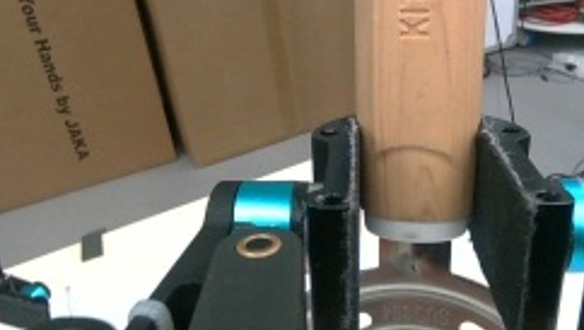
The distance between the lens and the spot at (20, 242) is 5.5 ft.
As the crow flies, the spot at (85, 10) to the spot at (20, 242) is 2.4 ft.
The camera's distance to the spot at (37, 66) is greater than its distance to the spot at (435, 193) by 5.2 ft.
Between the spot at (435, 193) and the spot at (49, 99), the distance is 6.0 ft.
The depth of the spot at (49, 99) is 5.7 ft.
The camera sees the spot at (336, 30) at a depth of 6.5 ft.
The distance between the lens and the spot at (573, 68) is 7.6 ft.
